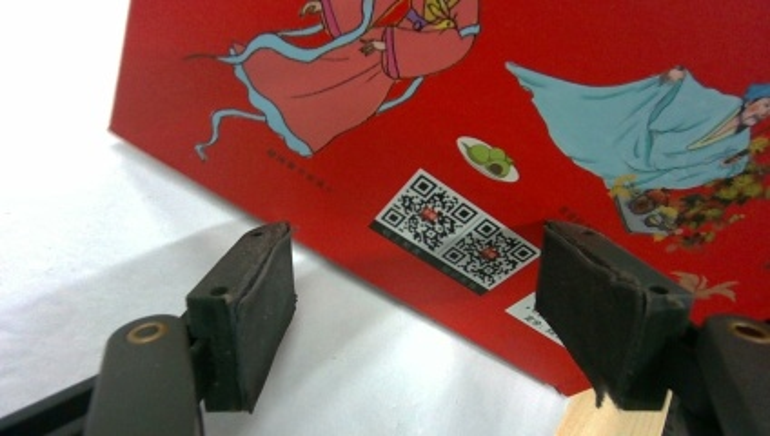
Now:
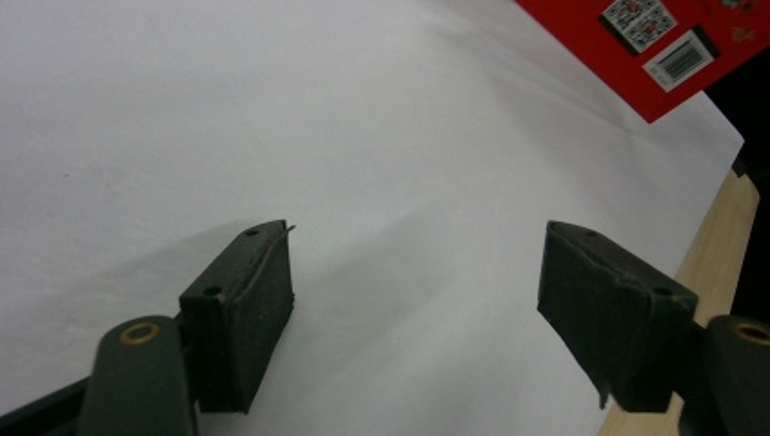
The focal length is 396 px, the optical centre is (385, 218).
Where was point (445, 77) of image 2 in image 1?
hidden
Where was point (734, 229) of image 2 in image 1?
hidden
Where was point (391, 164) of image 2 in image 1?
hidden
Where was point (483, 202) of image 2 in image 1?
hidden
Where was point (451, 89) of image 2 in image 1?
hidden
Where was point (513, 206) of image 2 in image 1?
hidden
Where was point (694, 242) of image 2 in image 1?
hidden
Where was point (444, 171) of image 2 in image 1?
hidden
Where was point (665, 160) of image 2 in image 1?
hidden
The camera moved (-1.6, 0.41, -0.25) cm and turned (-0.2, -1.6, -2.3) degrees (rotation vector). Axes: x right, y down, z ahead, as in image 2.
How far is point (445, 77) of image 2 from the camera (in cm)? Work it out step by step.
Same point in image 1: hidden, so can't triangulate
Estimated depth ~ 19.4 cm
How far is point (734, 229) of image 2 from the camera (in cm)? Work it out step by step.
Same point in image 1: hidden, so can't triangulate
Estimated depth ~ 31.3 cm
